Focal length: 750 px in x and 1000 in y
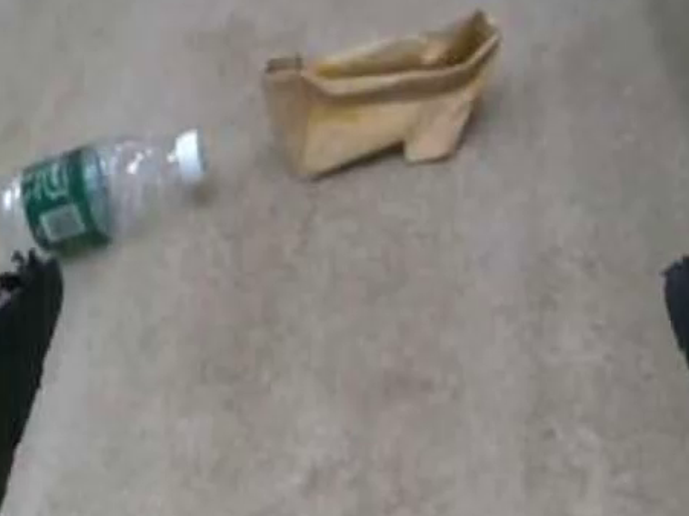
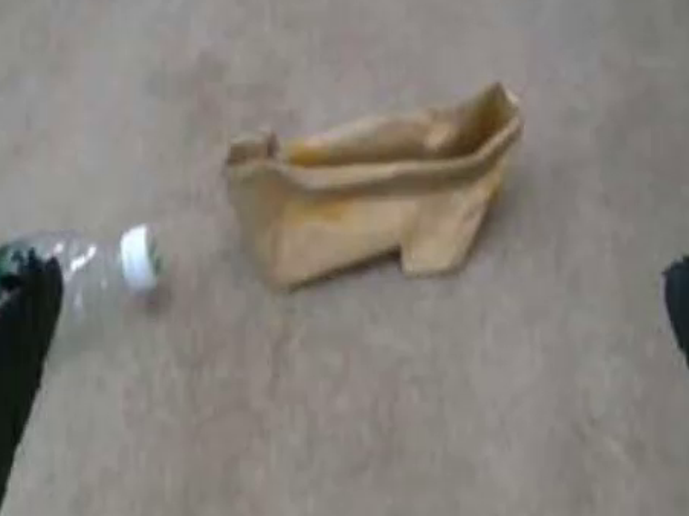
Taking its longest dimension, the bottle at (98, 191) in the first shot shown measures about 18.1 cm.
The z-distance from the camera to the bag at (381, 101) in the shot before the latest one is 59.4 cm.
